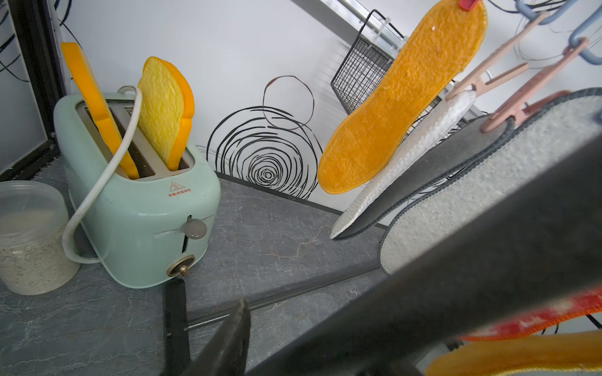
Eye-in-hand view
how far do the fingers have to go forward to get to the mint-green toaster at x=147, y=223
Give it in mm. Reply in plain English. Measured along the approach axis, the fingertips are short of the mint-green toaster at x=147, y=223 by 117mm.
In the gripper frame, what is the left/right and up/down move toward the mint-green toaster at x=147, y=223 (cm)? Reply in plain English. The in-plane displacement from the gripper axis to the mint-green toaster at x=147, y=223 amounts to 15.7cm to the left and 3.9cm down.
